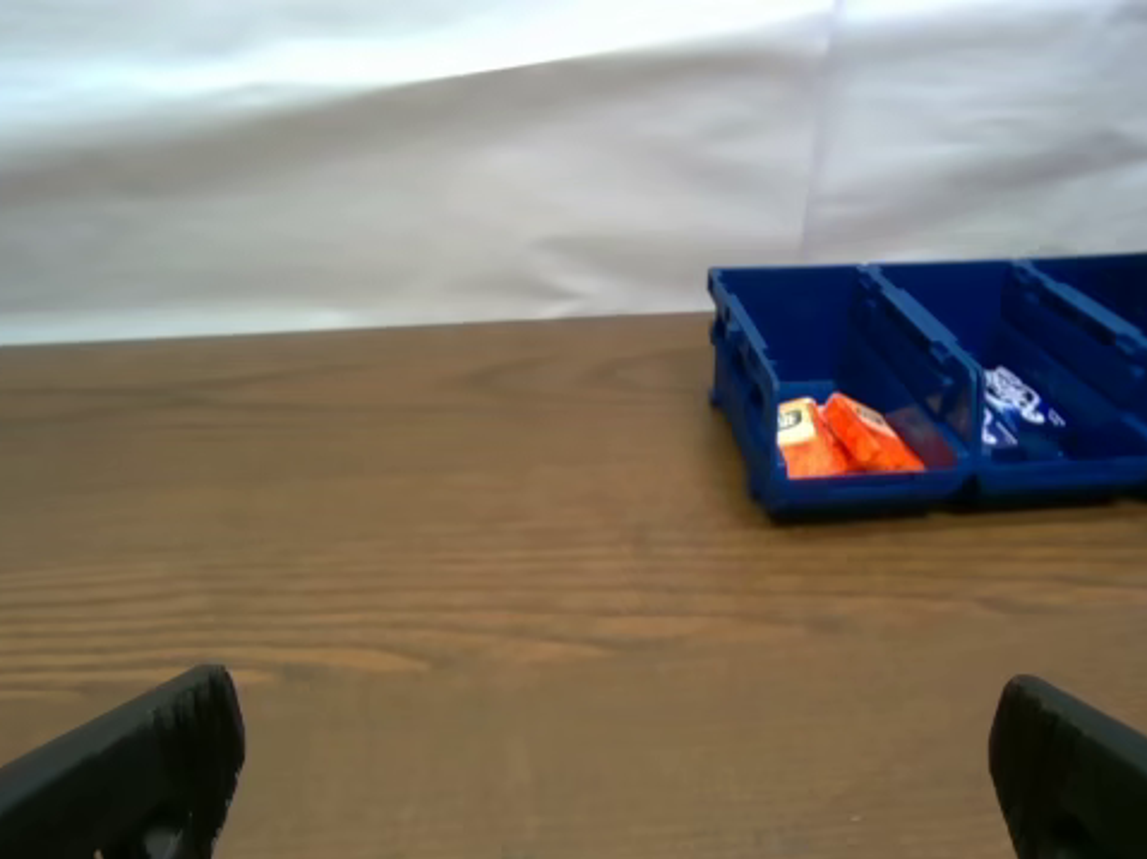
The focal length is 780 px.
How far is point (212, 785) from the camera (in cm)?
9.4
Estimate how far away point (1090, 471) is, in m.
0.378
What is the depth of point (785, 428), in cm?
40.1
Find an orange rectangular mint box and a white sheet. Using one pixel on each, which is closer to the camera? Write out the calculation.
Orange rectangular mint box: pixel (865, 433), depth ≈ 39.0 cm
White sheet: pixel (197, 166), depth ≈ 53.0 cm
Comparison: 39.0 < 53.0
Closer to the camera: orange rectangular mint box
